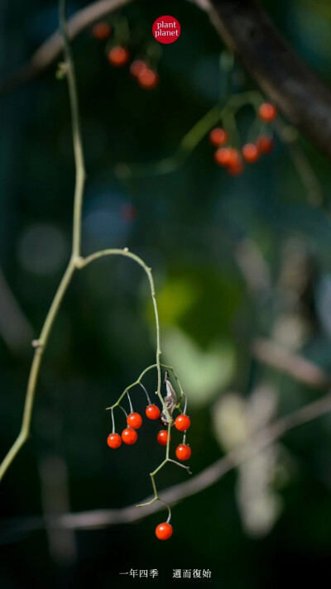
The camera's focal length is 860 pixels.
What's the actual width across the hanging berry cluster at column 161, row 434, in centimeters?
4.0
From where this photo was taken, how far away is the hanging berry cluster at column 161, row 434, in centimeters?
42.7
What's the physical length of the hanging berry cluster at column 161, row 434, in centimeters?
8.6
